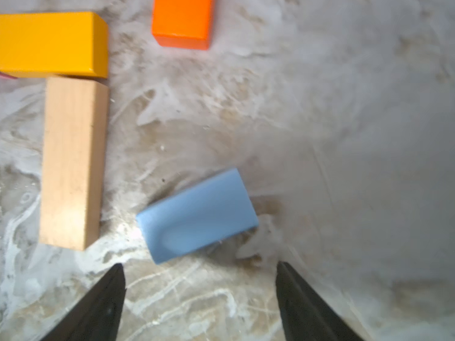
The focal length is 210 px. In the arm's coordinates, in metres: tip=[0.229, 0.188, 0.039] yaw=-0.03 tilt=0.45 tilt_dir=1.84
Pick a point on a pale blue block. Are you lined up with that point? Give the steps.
Pale blue block: at (197, 211)
Going straight down, the gripper lands at: (209, 246)
Error right in the image: about -0.006 m
Error up in the image: about 0.024 m
Image right, in the arm's axes = (cos(yaw), sin(yaw)) = (cos(-0.03), sin(-0.03)) = (1.000, -0.030)
Image up, in the arm's axes = (-sin(yaw), cos(yaw)) = (0.030, 1.000)
Move = error right * image right + error up * image up = -0.006 * (1.000, -0.030) + 0.024 * (0.030, 1.000) = (-0.005, 0.024) m
Goal = tip + move = (0.229, 0.188) + (-0.005, 0.024) = (0.224, 0.212) m
Distance to move = sqrt((-0.005)^2 + 0.024^2) = 0.025 m
Lined up (within 0.02 m)? 0.025 >= 0.02, so no
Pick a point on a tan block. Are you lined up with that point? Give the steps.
Tan block: at (72, 162)
Going straight down, the gripper lands at: (209, 246)
Error right in the image: about -0.075 m
Error up in the image: about 0.047 m
Image right, in the arm's axes = (cos(yaw), sin(yaw)) = (cos(-0.03), sin(-0.03)) = (1.000, -0.030)
Image up, in the arm's axes = (-sin(yaw), cos(yaw)) = (0.030, 1.000)
Move = error right * image right + error up * image up = -0.075 * (1.000, -0.030) + 0.047 * (0.030, 1.000) = (-0.074, 0.049) m
Goal = tip + move = (0.229, 0.188) + (-0.074, 0.049) = (0.155, 0.237) m
Distance to move = sqrt((-0.074)^2 + 0.049^2) = 0.089 m
Lined up (within 0.02 m)? 0.089 >= 0.02, so no
